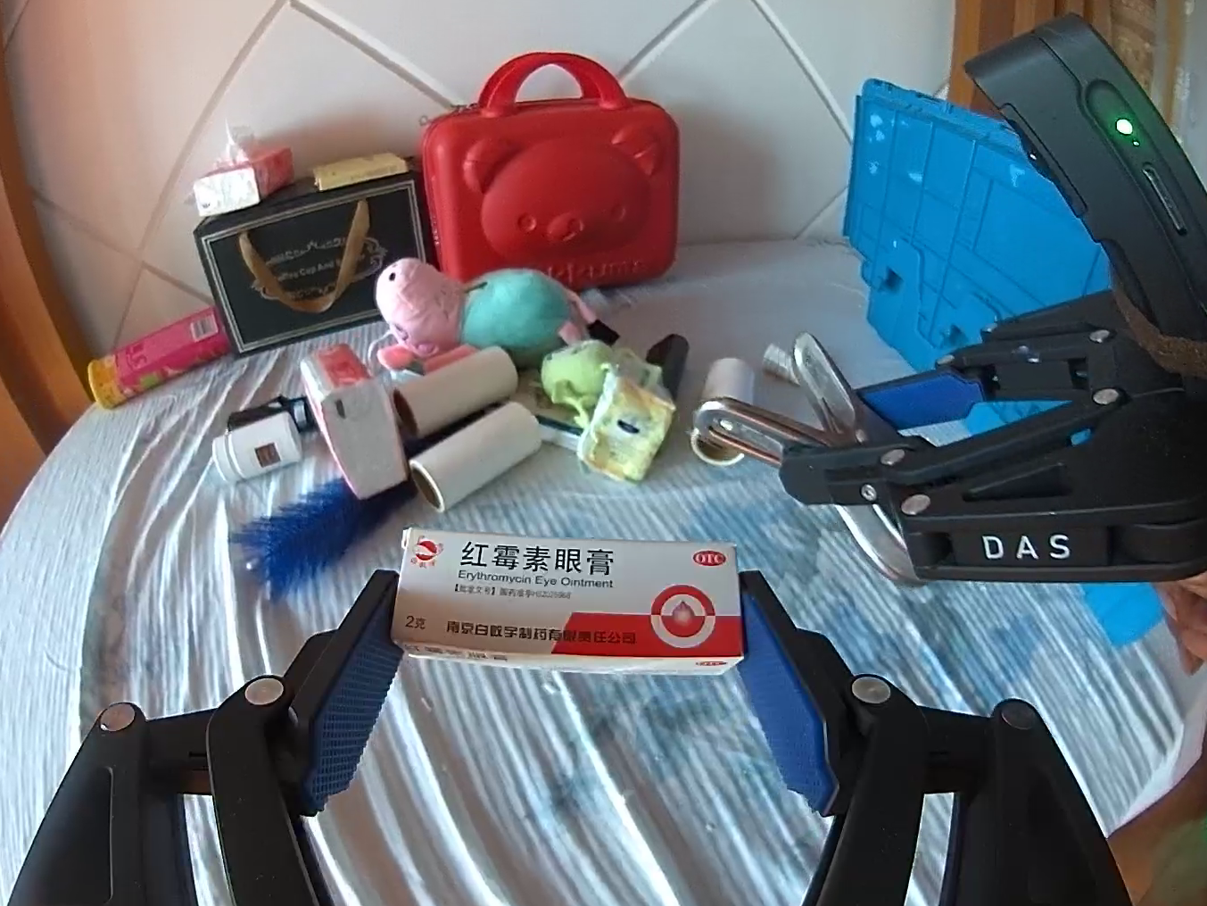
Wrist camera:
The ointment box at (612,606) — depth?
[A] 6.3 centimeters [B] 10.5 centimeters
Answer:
[B] 10.5 centimeters
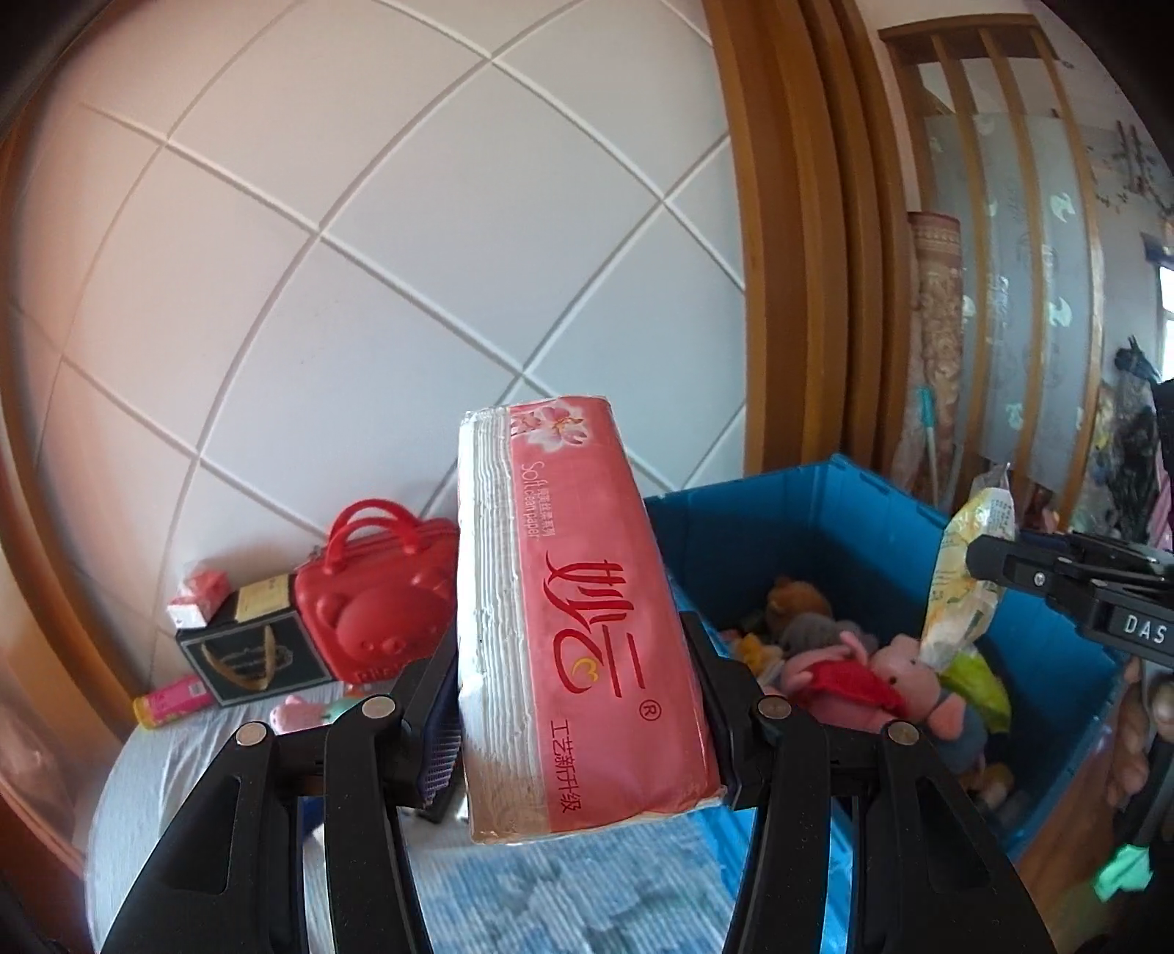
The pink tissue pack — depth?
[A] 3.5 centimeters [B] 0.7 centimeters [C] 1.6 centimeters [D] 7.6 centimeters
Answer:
[D] 7.6 centimeters
